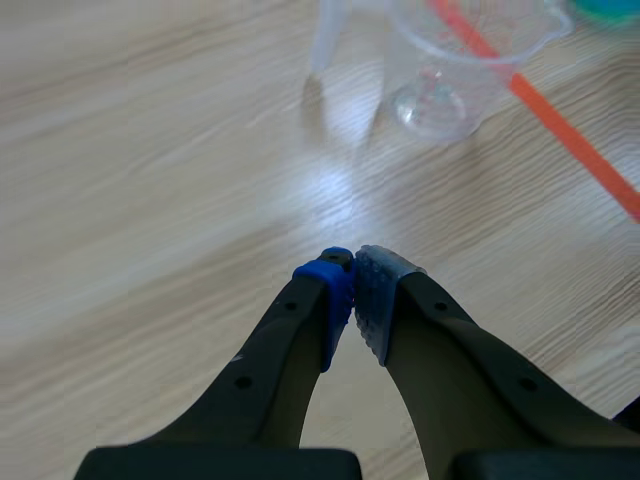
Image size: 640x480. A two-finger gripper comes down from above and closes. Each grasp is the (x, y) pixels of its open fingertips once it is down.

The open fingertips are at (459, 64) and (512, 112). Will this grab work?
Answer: Yes

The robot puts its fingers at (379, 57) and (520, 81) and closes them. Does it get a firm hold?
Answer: Yes

